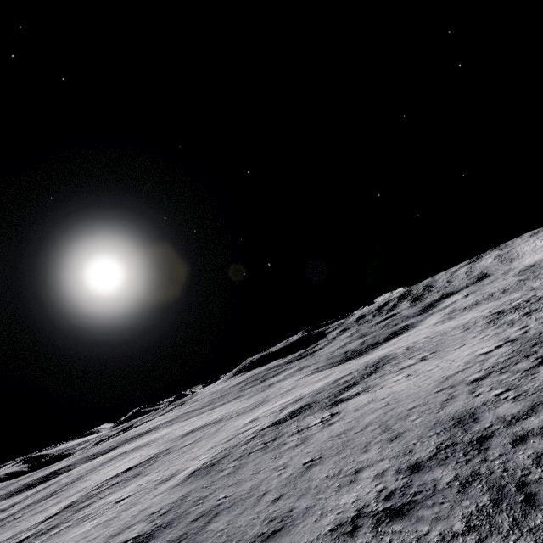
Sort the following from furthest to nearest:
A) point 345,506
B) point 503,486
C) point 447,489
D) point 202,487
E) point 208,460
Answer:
1. point 208,460
2. point 202,487
3. point 345,506
4. point 447,489
5. point 503,486

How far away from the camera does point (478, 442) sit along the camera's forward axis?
838cm

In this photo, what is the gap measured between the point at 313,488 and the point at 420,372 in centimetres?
1201

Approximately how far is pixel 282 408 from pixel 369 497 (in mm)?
19938

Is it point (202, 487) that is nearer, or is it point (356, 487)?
point (356, 487)

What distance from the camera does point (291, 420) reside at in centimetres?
2072

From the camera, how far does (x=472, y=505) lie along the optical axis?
6.33m

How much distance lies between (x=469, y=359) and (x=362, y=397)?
6.91 m

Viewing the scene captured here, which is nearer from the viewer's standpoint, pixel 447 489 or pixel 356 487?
pixel 447 489

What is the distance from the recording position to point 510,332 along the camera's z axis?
18516 mm

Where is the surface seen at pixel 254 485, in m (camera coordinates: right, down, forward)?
(-0.75, 9.66, 12.24)

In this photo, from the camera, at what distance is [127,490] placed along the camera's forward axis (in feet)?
71.2

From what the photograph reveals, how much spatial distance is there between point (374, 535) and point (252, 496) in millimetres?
6391

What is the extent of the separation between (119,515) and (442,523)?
19235 mm

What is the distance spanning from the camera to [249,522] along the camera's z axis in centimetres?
962

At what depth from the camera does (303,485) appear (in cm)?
1041

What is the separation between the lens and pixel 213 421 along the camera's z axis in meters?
38.9

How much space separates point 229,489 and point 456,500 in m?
10.4

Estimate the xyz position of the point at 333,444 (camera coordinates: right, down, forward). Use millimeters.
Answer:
(2926, 8213, 12914)

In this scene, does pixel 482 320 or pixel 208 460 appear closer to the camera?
pixel 208 460

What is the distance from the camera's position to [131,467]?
30516 millimetres

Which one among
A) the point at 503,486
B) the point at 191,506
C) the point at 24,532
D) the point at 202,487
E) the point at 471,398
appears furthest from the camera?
the point at 24,532

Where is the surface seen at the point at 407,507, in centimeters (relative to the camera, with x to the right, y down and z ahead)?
(356, 617, 709)
